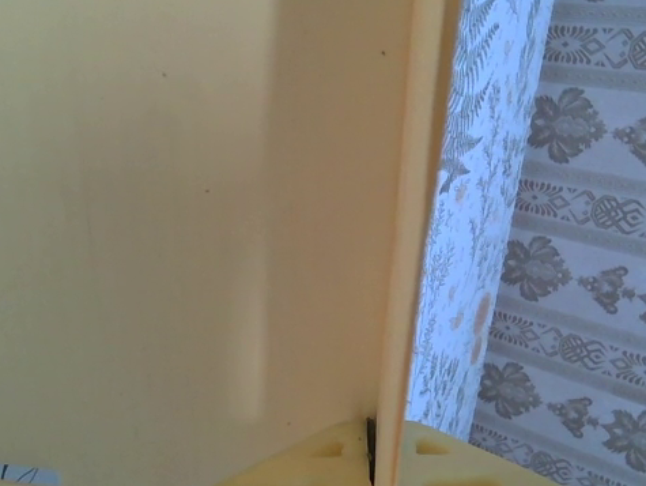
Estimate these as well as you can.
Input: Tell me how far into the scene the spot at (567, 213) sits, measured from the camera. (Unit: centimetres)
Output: 48.7 centimetres.
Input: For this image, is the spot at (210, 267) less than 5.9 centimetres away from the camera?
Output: No.
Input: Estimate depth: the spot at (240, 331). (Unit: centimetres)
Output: 13.0 centimetres.
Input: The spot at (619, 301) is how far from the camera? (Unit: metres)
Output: 0.476 metres.
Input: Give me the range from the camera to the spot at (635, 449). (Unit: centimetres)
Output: 49.3 centimetres.
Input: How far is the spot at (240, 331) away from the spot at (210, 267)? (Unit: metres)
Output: 0.017 metres.
